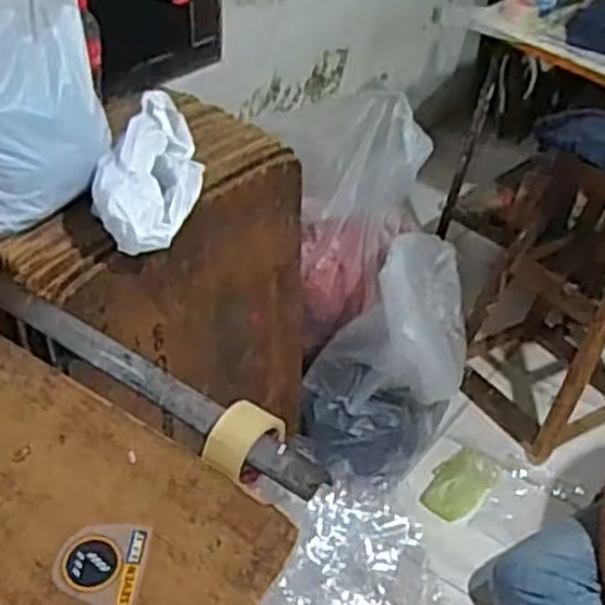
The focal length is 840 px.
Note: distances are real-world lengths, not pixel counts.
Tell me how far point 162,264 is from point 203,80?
3.337 feet

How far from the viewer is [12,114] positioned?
1.138 metres

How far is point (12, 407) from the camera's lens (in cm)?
91.7

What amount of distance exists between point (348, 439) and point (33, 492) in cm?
107.0

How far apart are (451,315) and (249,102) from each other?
82.4 centimetres

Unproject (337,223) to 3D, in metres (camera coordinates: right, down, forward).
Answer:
(0.073, -0.163, 1.839)

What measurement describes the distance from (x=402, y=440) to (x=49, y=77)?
1.083 meters

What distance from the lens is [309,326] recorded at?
199.3 centimetres

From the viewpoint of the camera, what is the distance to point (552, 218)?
2.306 metres

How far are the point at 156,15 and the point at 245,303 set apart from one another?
548 millimetres

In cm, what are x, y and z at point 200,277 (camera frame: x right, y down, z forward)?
(-17.0, -3.7, 139.5)

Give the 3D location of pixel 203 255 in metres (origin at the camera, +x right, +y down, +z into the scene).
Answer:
(-0.163, -0.072, 1.382)

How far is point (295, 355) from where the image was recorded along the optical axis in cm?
174.3

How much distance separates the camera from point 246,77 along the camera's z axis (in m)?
2.342

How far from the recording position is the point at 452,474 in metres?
1.979

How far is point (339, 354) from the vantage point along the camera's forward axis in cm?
184.6

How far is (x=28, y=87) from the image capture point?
3.766 feet
